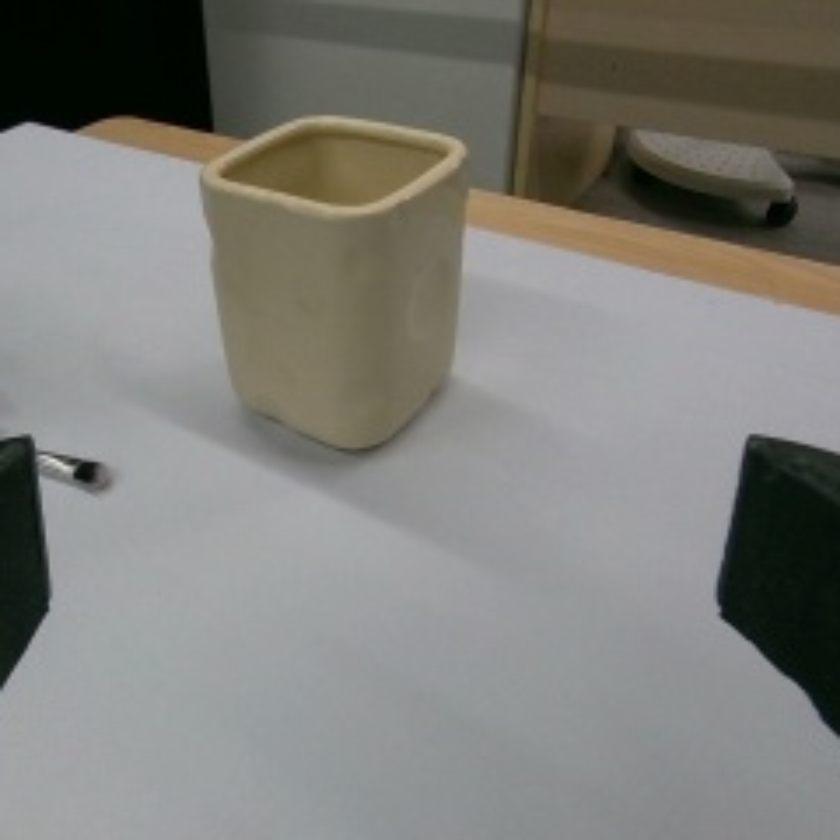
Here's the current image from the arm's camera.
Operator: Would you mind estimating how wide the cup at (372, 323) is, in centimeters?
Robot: 9.5 cm
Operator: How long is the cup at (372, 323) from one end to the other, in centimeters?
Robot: 13.4 cm
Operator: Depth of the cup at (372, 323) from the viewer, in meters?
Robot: 0.267 m
